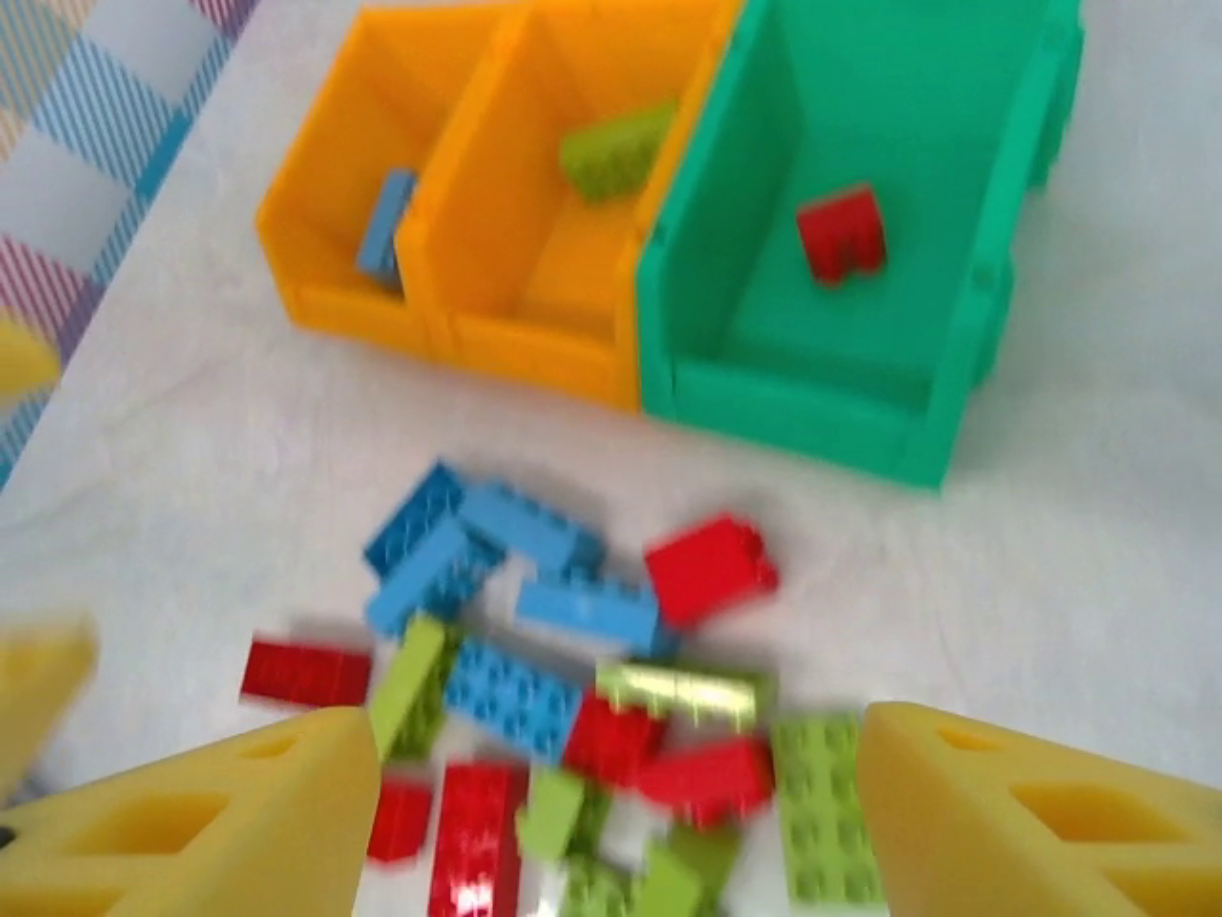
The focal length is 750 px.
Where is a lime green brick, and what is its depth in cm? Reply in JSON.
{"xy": [405, 707], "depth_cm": 32.2}
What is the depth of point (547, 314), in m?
0.393
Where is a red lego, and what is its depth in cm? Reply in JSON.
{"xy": [715, 564], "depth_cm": 28.4}
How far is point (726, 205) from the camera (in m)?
0.309
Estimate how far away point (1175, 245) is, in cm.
27.8
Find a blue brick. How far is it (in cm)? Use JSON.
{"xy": [524, 705], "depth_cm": 31.2}
